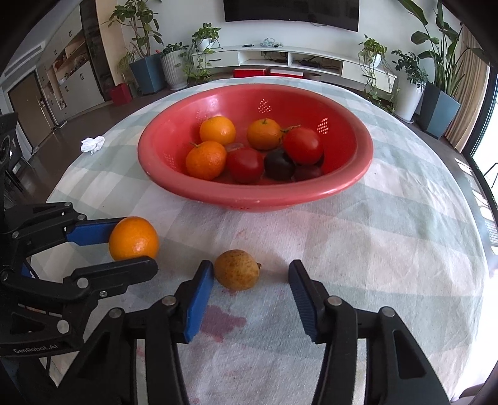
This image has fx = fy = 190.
To push the white tissue toward the small brown fruit at column 236, row 269, which side of the white tissue does my hand go on, right or left, from the camera's view?
left
Suppose the robot spins its wrist half a turn around the camera's viewing axis. Would the red tomato at column 301, row 144 then appear left or right of the white tissue?
left
Which side of the red perforated bowl at column 165, row 145 do I nudge, right or left, so it ends up closer to the middle of the image?
left
